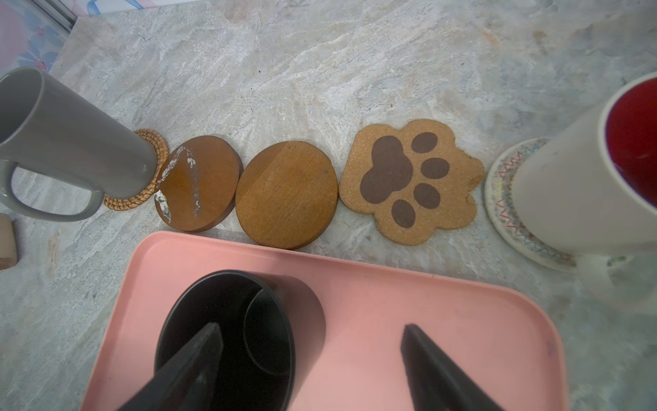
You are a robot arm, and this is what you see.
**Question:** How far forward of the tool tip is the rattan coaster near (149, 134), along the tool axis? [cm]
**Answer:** 25.7

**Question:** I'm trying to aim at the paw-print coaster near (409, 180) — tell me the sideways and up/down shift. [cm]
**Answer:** 9.4 to the right / 1.0 up

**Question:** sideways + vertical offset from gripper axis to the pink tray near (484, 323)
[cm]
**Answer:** 13.4 to the right / 6.6 down

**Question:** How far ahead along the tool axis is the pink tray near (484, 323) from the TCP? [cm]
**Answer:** 5.5

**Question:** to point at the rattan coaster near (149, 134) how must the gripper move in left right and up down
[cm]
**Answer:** 21.2 to the left / 2.7 up

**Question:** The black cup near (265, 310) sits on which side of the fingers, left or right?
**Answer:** left

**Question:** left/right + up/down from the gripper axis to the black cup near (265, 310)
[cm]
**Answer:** 3.8 to the left / 8.3 down

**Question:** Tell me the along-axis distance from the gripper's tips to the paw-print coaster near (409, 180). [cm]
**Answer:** 13.8

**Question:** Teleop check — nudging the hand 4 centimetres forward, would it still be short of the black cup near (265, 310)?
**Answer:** Yes.

